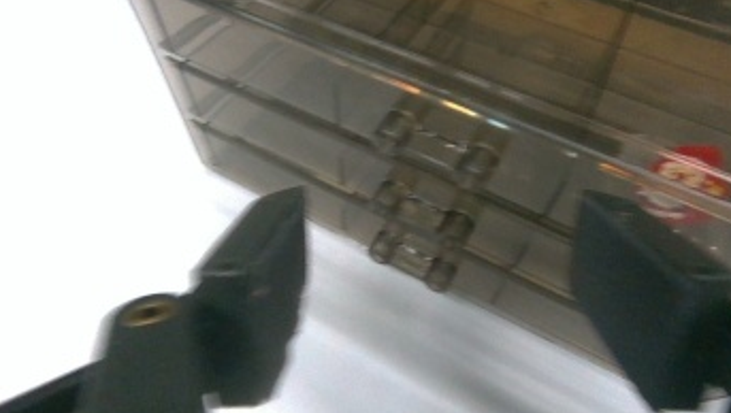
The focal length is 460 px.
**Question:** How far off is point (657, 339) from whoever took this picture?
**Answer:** 7.0 centimeters

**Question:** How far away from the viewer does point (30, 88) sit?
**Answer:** 26.5 centimeters

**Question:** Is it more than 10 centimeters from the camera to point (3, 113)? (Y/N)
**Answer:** Y

